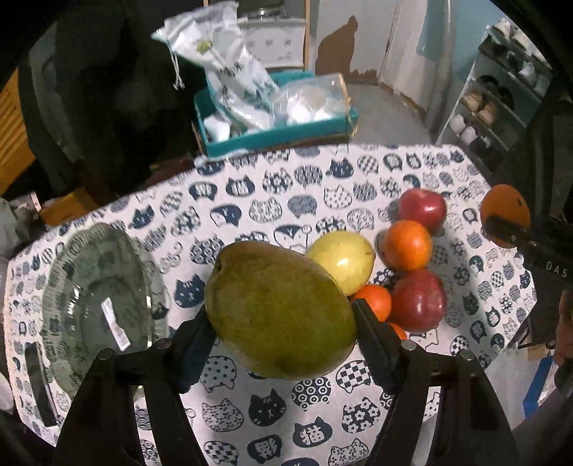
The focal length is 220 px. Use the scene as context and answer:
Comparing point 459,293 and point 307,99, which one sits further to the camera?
point 307,99

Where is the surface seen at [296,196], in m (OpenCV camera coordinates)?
(0.015, -0.061, 0.294)

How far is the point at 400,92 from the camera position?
125.5 cm

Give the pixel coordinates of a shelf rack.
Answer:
(501, 97)

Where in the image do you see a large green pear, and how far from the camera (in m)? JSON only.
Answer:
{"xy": [279, 308], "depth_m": 0.081}

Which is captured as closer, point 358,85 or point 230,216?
point 230,216

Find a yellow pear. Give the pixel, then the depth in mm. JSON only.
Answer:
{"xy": [342, 260], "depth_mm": 196}

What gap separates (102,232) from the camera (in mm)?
237

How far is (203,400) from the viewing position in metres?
0.16

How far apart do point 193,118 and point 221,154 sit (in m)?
0.18

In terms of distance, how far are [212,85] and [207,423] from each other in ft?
1.76

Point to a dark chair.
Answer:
[107,90]

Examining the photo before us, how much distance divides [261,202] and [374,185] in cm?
17.7

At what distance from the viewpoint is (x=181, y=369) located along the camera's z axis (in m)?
0.06

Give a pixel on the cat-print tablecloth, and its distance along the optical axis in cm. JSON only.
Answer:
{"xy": [272, 405], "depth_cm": 16.6}

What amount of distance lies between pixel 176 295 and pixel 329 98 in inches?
19.26

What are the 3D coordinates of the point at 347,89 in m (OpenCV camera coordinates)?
(0.453, -1.099, 1.259)

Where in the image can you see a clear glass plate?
(97, 305)

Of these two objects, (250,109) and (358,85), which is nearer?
(250,109)

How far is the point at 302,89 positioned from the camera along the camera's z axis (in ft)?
1.31

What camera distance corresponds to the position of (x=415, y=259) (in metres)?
0.21

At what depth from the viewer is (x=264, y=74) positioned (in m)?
0.45

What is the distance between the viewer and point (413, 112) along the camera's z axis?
1.20 metres
